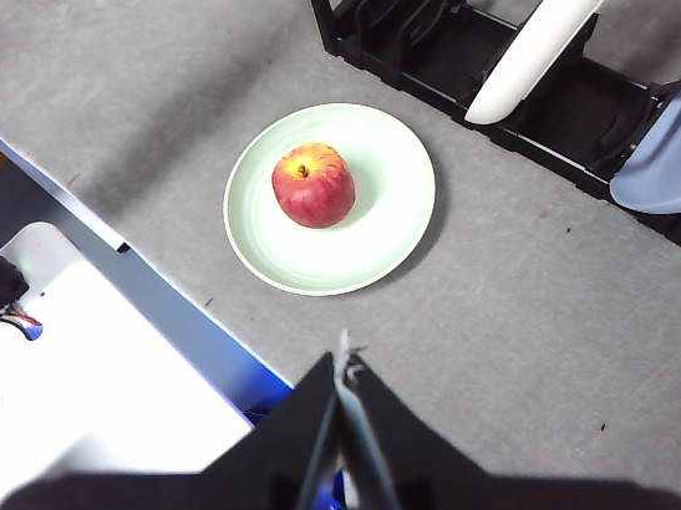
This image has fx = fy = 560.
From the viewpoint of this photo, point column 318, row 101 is 23.5 in away.
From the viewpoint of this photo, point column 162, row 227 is 22.4 in away.
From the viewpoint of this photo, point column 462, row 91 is 22.2 in away.
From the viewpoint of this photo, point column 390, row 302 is 19.6 in away.
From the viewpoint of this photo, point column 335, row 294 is 19.1 in away.
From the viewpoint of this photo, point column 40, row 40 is 27.6 in away.
